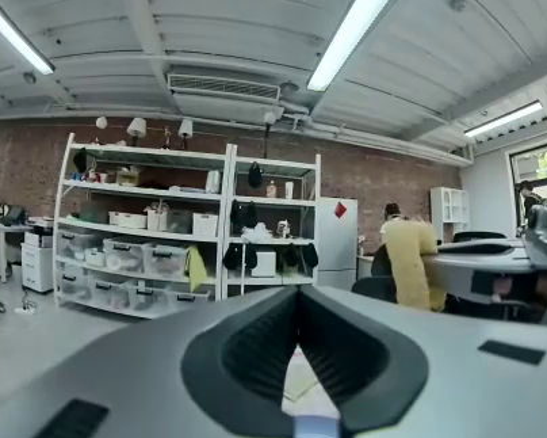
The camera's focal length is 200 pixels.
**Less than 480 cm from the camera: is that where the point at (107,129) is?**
Yes

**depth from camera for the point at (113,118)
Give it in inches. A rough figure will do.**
I'd say 90 in.

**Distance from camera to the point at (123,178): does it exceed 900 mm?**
Yes

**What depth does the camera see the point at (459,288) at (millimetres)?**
About 124 mm.

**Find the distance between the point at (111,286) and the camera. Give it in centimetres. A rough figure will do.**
179 cm or so.

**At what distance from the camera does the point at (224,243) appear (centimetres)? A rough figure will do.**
That's 202 cm.

